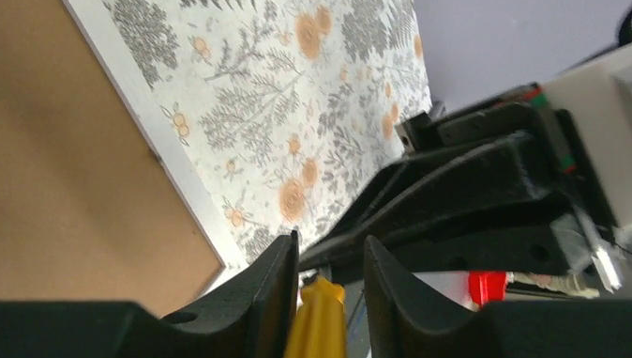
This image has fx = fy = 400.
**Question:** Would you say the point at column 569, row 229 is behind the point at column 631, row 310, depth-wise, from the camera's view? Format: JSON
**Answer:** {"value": true}

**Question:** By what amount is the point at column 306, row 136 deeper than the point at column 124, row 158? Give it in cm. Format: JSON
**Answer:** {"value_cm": 19.2}

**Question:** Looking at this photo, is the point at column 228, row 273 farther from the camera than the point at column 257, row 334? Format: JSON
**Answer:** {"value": true}

